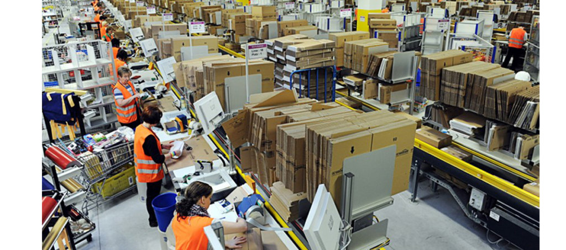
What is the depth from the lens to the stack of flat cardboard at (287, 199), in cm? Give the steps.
Opposite edges: (273, 183), (306, 198)
Real size across the line of sight ≈ 28.1 cm
Apparent size = √((306 - 273)² + (198 - 183)²) = 36 px
Focal length ≈ 360 px
Depth = focal length · real size / apparent size = 360 · 28.1 / 36 = 281.0 cm
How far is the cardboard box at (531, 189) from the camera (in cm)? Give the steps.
Opposite edges: (522, 186), (539, 194)
Real size across the line of sight ≈ 21.0 cm
Apparent size = √((539 - 522)² + (194 - 186)²) = 19 px
Depth = focal length · real size / apparent size = 360 · 21.0 / 19 = 397.9 cm
